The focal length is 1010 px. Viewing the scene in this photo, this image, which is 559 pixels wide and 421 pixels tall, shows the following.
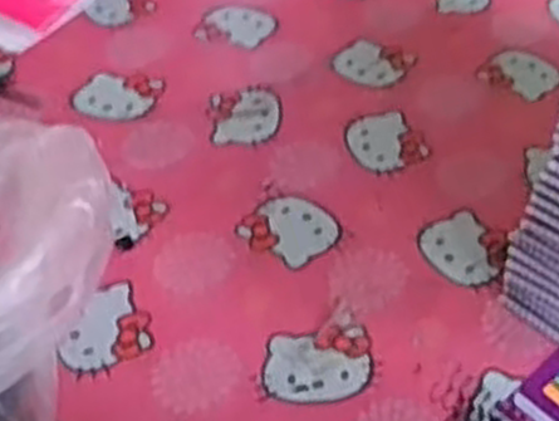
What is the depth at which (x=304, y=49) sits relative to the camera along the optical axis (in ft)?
3.51

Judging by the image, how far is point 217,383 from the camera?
768mm

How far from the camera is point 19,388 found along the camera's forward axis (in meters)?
0.66

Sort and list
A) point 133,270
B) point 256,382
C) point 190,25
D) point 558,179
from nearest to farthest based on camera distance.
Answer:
point 558,179
point 256,382
point 133,270
point 190,25

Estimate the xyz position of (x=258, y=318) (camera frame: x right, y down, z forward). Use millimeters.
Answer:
(-16, 86, 811)

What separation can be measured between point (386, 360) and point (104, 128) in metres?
0.38

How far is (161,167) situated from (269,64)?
0.18m

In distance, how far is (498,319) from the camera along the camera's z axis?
801 mm

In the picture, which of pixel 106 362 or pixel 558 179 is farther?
pixel 106 362

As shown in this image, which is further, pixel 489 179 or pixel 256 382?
pixel 489 179

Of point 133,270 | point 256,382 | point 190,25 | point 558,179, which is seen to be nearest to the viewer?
point 558,179

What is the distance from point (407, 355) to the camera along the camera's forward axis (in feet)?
2.56

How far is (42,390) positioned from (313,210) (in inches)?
12.44

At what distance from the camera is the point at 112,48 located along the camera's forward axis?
1.08 metres

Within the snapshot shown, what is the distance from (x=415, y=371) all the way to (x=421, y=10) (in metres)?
0.50

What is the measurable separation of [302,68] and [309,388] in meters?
0.40

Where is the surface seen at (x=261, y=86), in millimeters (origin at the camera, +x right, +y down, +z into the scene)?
(-17, -127, 1026)

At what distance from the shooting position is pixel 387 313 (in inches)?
31.84

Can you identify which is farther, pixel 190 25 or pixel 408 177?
pixel 190 25

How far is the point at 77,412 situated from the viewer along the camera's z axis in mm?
755

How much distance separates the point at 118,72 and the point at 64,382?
15.13 inches

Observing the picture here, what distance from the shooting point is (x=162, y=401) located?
2.492 feet

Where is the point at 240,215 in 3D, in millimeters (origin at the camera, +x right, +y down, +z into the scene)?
(-34, 4, 895)
